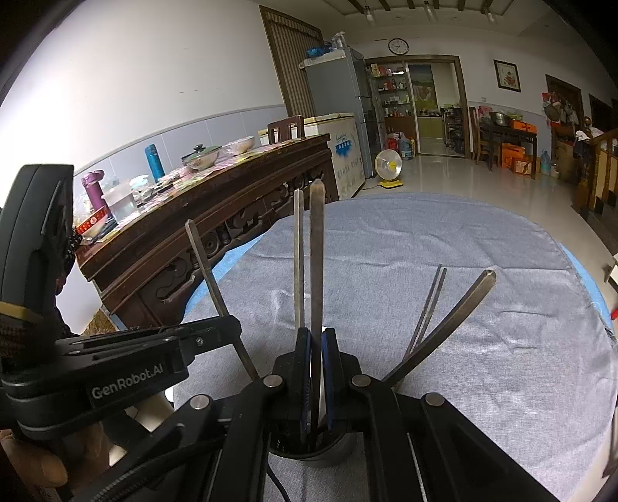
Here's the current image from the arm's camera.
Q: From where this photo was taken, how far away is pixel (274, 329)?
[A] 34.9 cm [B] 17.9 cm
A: A
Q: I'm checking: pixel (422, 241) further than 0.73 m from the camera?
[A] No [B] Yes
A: A
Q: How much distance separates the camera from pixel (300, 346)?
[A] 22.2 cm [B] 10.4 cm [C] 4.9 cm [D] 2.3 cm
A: B
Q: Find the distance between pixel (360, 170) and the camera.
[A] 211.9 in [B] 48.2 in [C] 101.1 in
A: C
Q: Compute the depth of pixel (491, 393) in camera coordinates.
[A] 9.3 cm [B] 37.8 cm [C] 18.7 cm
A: C
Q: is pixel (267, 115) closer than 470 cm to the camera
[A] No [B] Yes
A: B
